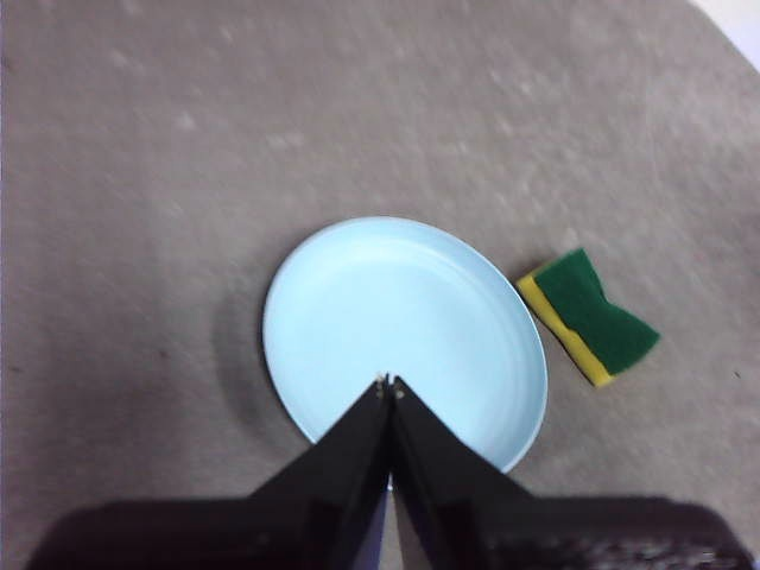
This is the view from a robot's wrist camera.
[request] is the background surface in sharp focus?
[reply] No, the image is soft and the surface looks a bit blurry, especially toward the left.
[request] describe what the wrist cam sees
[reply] A light blue round plate sits on a mottled brownish-grey surface, with a green and yellow sponge just to its right. The dark gripper fingers come in from the bottom edge, with their tips over the lower part of the plate. A small bright patch shows in the top right corner.
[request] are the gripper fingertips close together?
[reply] Yes, the two fingertips are nearly touching.
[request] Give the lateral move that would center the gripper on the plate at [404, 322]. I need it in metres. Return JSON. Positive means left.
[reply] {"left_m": -0.011}
